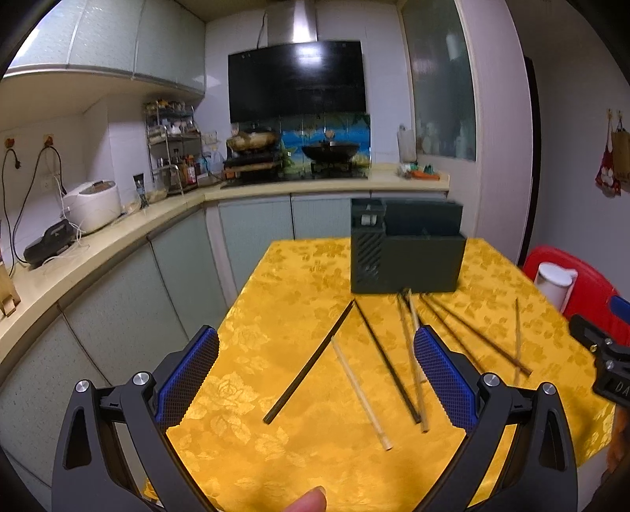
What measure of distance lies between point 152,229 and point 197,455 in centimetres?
75.5

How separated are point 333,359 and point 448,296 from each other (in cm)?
25.2

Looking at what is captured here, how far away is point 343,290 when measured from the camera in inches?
17.91

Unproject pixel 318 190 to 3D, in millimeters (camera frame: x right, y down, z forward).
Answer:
(17, -316, 1045)

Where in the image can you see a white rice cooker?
[95,210]

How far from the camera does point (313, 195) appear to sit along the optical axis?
105.9cm

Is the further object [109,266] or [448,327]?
[109,266]

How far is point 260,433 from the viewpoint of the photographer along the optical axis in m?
0.208

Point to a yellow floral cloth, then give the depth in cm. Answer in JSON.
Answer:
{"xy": [262, 374], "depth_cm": 28.6}

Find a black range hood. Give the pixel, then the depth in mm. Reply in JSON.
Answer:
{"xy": [297, 81], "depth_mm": 1156}

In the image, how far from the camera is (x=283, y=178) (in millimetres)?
1183

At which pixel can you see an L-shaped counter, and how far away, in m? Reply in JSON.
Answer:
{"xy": [118, 240], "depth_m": 0.541}

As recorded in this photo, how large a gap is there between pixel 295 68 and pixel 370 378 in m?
1.562

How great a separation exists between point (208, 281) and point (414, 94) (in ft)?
5.530

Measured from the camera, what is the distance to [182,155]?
126.2cm

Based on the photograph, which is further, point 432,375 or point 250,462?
point 250,462

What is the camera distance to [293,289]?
0.469 metres

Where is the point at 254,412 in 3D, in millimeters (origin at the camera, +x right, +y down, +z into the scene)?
(-68, 171, 233)

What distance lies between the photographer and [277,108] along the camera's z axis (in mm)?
1241

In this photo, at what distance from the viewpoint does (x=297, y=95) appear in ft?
3.941

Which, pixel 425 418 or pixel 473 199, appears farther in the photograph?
pixel 473 199
